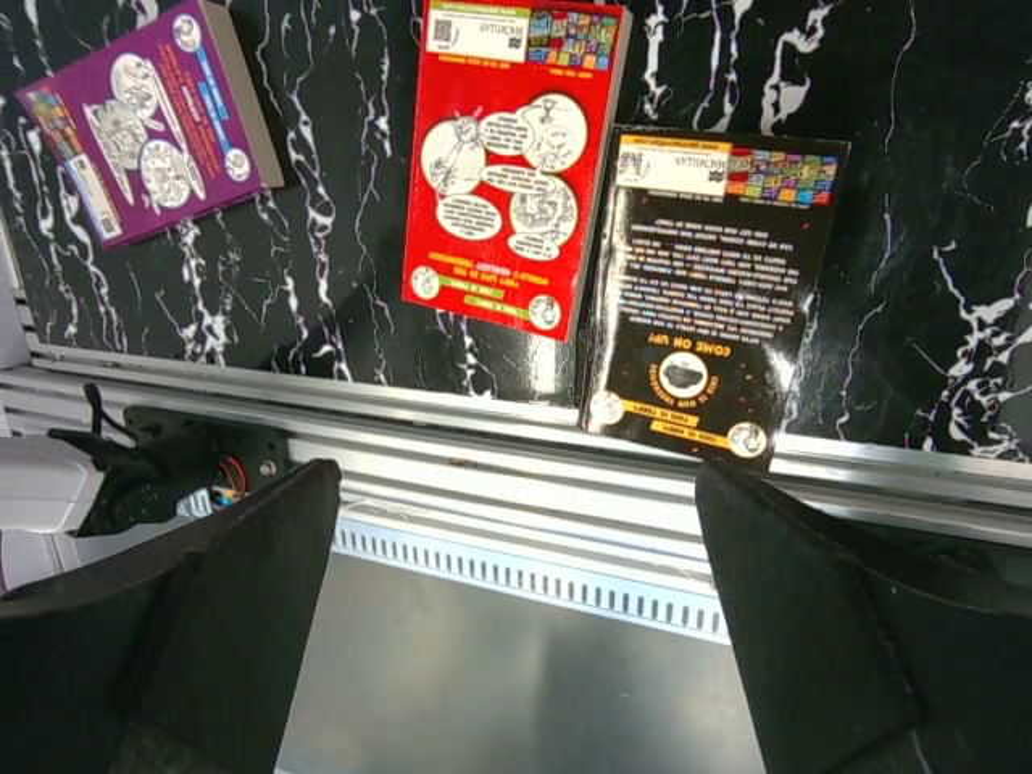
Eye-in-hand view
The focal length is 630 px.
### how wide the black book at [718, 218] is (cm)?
12.2 cm

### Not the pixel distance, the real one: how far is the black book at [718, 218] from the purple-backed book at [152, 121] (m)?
0.425 m

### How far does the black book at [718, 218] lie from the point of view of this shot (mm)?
361 mm

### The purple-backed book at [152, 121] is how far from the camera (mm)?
477 mm

